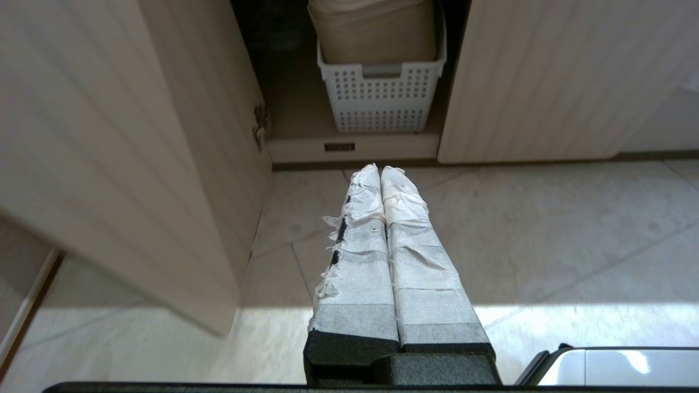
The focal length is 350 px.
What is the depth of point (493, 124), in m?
0.723
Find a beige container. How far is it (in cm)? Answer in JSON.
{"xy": [374, 31], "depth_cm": 66.2}
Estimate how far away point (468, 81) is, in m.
0.632
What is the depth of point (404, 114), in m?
0.806
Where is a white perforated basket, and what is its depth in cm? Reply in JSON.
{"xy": [379, 94], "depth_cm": 75.6}
